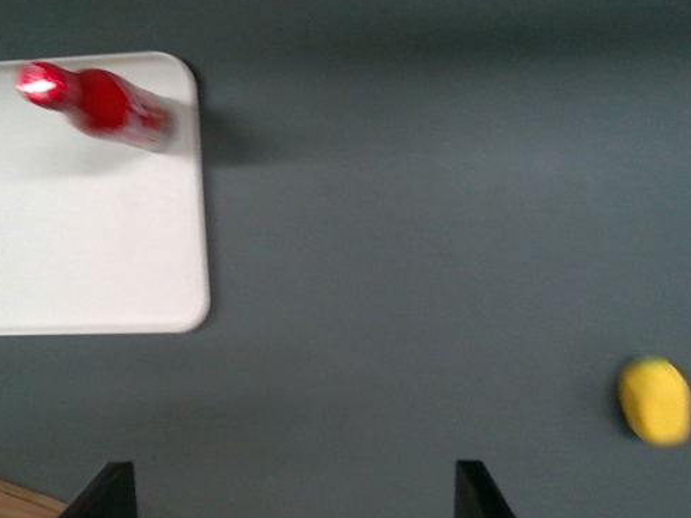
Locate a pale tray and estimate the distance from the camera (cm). (23, 242), 53.6 centimeters
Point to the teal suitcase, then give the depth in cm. teal suitcase not found
